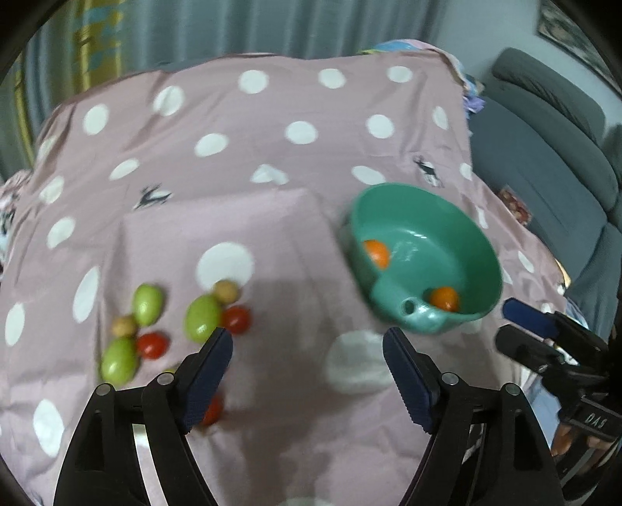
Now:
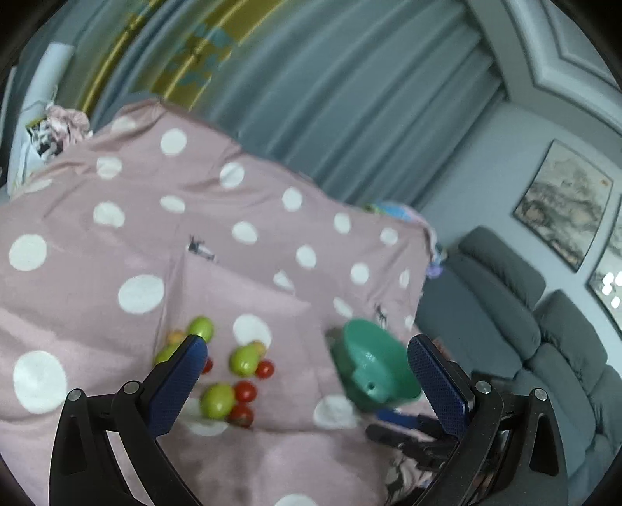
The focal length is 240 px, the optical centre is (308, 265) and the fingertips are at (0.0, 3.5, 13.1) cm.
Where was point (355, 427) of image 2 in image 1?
[391, 380]
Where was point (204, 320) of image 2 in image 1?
[145, 288]
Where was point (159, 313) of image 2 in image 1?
[98, 306]
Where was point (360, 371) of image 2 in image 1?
[387, 282]
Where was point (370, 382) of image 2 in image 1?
[406, 300]
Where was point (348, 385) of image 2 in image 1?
[373, 306]
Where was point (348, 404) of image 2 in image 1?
[376, 343]
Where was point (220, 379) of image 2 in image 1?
[180, 357]
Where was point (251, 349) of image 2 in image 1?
[206, 300]
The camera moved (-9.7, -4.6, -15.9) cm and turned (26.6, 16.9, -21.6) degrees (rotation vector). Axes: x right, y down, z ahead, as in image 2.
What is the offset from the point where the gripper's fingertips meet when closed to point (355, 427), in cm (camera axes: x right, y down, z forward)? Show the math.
In image 1: (391, 380)
Lens distortion: too large to triangulate
Estimated depth ≈ 27.9 cm
Right of the camera ≈ 6.6 cm
Down from the camera ≈ 22.9 cm
Offset = (right, down, depth) - fingertips = (6.6, 22.9, 27.9) - (0.0, 3.5, 13.1) = (6.6, 19.4, 14.8) cm
Would closing now pinch that exact spot? no
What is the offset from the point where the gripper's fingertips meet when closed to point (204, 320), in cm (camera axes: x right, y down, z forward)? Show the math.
In image 1: (145, 288)
Lens distortion: too large to triangulate
Estimated depth ≈ 28.6 cm
Right of the camera ≈ -13.6 cm
Down from the camera ≈ 7.2 cm
Offset = (right, down, depth) - fingertips = (-13.6, 7.2, 28.6) - (0.0, 3.5, 13.1) = (-13.6, 3.7, 15.5) cm
Would closing now pinch that exact spot? no
